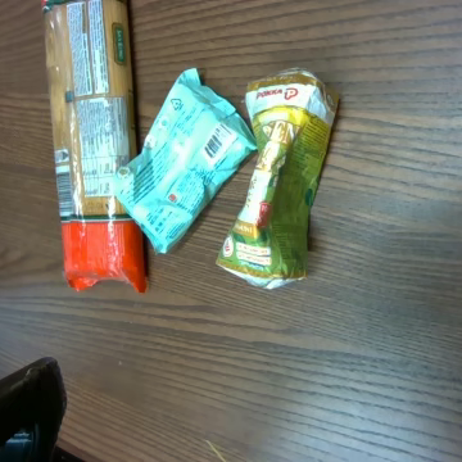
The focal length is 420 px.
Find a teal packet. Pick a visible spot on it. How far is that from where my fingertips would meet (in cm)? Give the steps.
Where the fingertips would meet: at (262, 381), depth ≈ 9.5 cm
Teal packet: at (199, 141), depth ≈ 30.8 cm
Ahead = object depth - fingertip depth = 30.8 - 9.5 = 21.3 cm
Right of the fingertips ≈ -4.7 cm
Down from the fingertips ≈ -9.9 cm
Distance = √(ahead² + right² + down²) = √(21.3² + (-4.7)² + (-9.9)²) = 24.0 cm
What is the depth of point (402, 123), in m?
0.272
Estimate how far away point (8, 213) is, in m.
0.446
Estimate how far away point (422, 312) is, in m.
0.278
